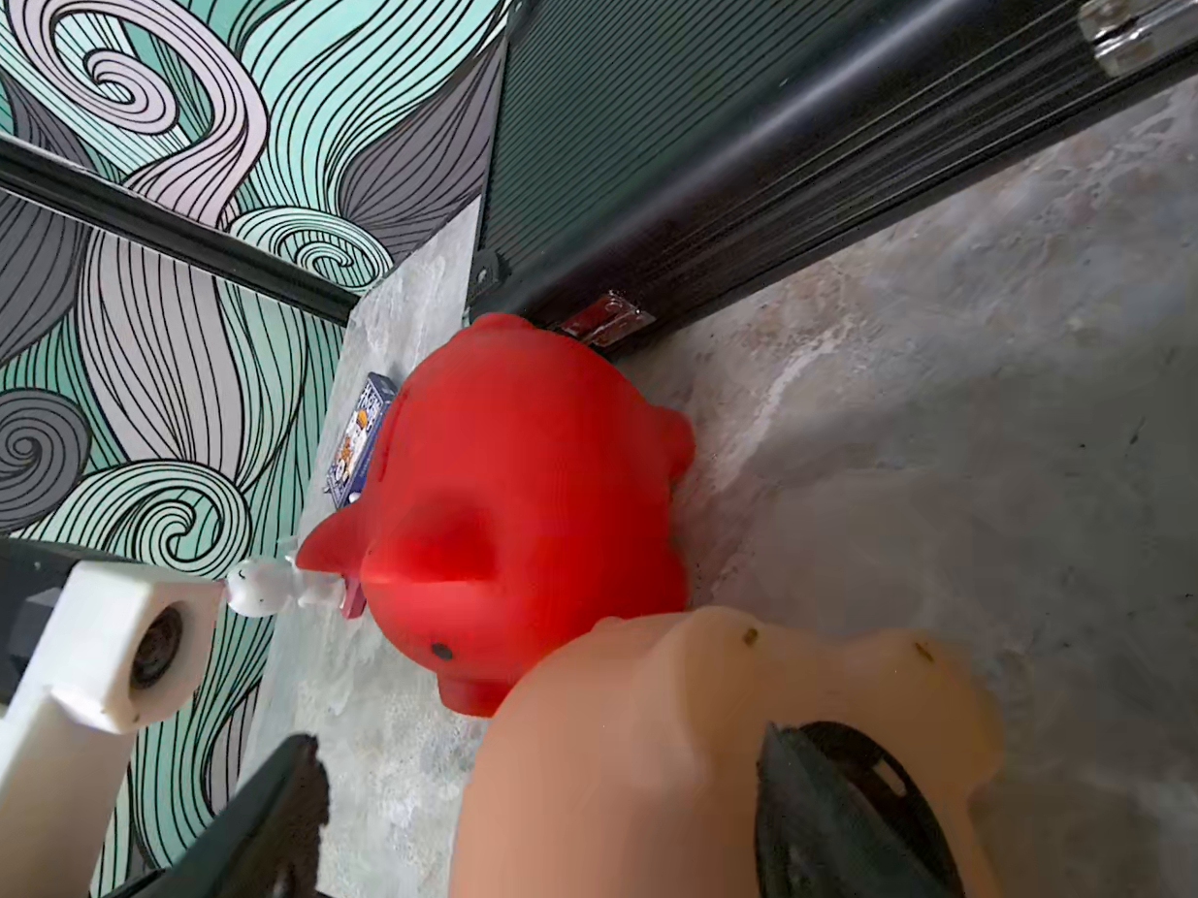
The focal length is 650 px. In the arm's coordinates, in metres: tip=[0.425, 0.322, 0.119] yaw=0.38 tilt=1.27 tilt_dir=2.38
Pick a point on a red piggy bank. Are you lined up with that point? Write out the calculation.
Red piggy bank: at (502, 534)
Going straight down, the gripper lands at: (914, 809)
Gap right in the image ≈ -0.053 m
Gap up in the image ≈ 0.059 m
Image right, in the arm's axes = (cos(yaw), sin(yaw)) = (cos(0.38), sin(0.38)) = (0.929, 0.371)
Image up, in the arm's axes = (-sin(yaw), cos(yaw)) = (-0.371, 0.929)
Move = gap right · image right + gap up · image up = -0.053 · (0.929, 0.371) + 0.059 · (-0.371, 0.929) = (-0.071, 0.035) m
Target = tip + move = (0.425, 0.322) + (-0.071, 0.035) = (0.354, 0.357) m
Distance to move = √((-0.071)² + 0.035²) = 0.079 m
Lined up (within 0.02 m)? 0.079 ≥ 0.02, so no
